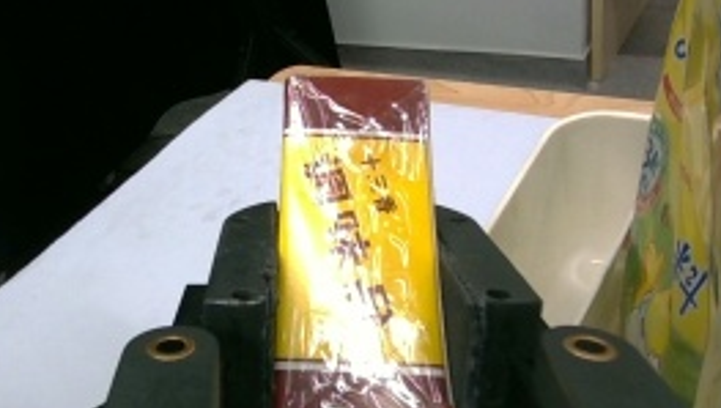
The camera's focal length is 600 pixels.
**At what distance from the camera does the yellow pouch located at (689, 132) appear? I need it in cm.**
The camera is 17.3 cm from the yellow pouch located at (689, 132).

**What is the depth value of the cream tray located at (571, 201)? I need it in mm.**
It's about 310 mm away.

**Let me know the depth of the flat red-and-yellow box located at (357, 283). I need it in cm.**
Estimated at 9.0 cm.

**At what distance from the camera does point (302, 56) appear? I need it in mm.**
About 1540 mm from the camera.

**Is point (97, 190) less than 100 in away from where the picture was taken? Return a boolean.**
true

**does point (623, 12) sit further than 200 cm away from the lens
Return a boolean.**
false

